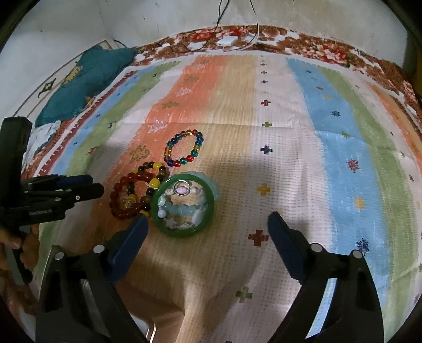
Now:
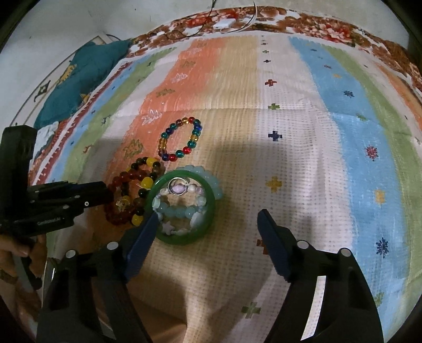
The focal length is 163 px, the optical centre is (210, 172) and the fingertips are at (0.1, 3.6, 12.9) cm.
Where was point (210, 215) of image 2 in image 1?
[209, 213]
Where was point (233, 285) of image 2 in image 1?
[228, 273]
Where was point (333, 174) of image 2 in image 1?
[315, 183]
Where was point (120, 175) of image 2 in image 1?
[128, 175]
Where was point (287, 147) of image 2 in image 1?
[276, 159]
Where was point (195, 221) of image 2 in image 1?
[196, 218]
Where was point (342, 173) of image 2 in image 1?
[323, 182]
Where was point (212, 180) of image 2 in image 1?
[212, 184]
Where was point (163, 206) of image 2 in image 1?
[167, 204]
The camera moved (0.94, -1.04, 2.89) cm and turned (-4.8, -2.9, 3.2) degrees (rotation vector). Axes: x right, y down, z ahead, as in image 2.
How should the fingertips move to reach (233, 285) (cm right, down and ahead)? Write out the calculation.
Same point in image 1: (228, 273)
Lens distortion: too large to triangulate
Depth by eye ~ 10.9 cm
Right of the camera ~ 1.9 cm
Down from the camera ~ 9.3 cm
From the fingertips = (right, down, depth) - fingertips = (1.9, 9.3, 10.9) - (0.1, 3.6, 12.9) = (1.8, 5.7, -2.0) cm
Is that point where the fingertips would close? no
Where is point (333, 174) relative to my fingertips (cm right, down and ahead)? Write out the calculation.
Same point in image 1: (315, 183)
Lens distortion: large, but it mostly cancels out here
With the camera's turn undone = (315, 183) rotated by (4.8, 2.9, -3.2) degrees = (327, 163)
Disparity in y = 163 - 174 = -11 px
Pixels from centre = 163 - 172 = -9 px
Depth = (focal length * move down - pixels from centre * move ahead) / disparity = (163 * (-1.04) - (-9) * 2.89) / (-11) = (-169.52 - (-26.01)) / (-11) = -143.51 / (-11) = 13.0 cm
Right of the camera ~ 12.5 cm
Down from the camera ~ 0.2 cm
From the fingertips = (right, down, depth) - fingertips = (12.5, 0.2, 13.0) - (0.1, 3.6, 12.9) = (12.4, -3.4, 0.1) cm
Is that point where the fingertips would close? no
